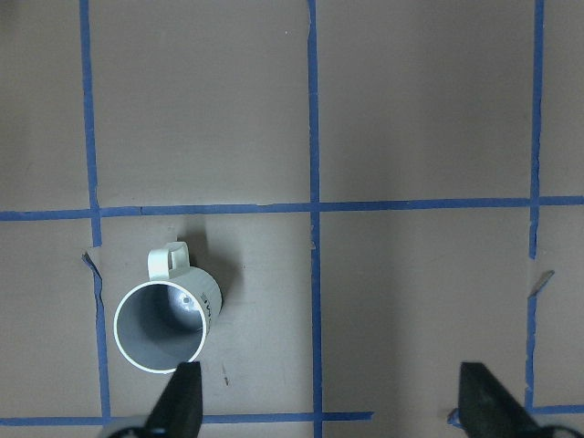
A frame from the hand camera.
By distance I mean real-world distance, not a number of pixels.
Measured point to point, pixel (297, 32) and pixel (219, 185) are 18.3cm apart.
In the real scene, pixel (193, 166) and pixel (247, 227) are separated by 8.8cm, point to point.
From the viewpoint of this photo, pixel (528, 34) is 44.8cm away.
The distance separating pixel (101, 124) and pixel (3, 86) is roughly 11.3cm.
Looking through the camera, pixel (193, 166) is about 46.0cm away.
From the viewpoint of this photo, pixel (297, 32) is 44.8cm away.
